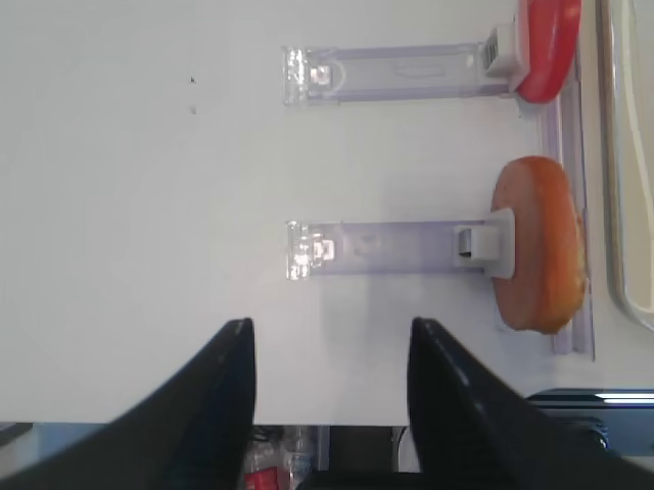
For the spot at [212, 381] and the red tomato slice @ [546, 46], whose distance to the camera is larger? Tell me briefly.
The red tomato slice @ [546, 46] is deeper.
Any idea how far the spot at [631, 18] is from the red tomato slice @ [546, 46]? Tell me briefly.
roughly 10.3 centimeters
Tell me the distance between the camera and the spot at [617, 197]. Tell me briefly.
It's about 31.1 centimeters away.
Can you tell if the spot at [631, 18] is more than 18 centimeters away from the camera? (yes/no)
yes
